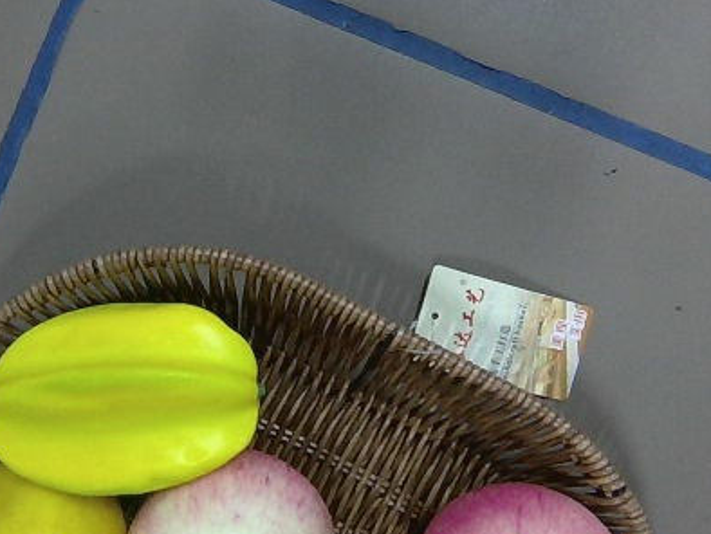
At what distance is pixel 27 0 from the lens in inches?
13.80

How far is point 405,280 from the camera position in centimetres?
36.2

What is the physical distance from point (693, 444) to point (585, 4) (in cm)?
19.3

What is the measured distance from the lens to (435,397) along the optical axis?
13.30 inches

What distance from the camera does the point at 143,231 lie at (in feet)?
1.173

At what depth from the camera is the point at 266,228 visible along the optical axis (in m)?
0.359

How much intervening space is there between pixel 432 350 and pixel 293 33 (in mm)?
148

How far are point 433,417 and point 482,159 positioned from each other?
11.1 cm

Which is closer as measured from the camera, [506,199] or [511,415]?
[511,415]

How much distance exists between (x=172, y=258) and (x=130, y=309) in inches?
1.00

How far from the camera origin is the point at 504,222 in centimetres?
36.1

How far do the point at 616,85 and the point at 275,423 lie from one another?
0.204 meters

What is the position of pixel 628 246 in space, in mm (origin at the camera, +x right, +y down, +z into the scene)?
(116, -9, 363)

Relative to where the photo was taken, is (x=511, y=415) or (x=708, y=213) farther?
(x=708, y=213)

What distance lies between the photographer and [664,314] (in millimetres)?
366

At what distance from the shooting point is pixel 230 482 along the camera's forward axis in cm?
30.0

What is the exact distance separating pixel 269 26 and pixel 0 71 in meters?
0.119

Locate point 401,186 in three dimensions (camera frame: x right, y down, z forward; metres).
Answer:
(0.020, -0.035, 0.359)

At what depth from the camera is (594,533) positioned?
12.14 inches

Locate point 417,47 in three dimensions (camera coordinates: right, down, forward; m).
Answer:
(0.026, -0.094, 0.356)
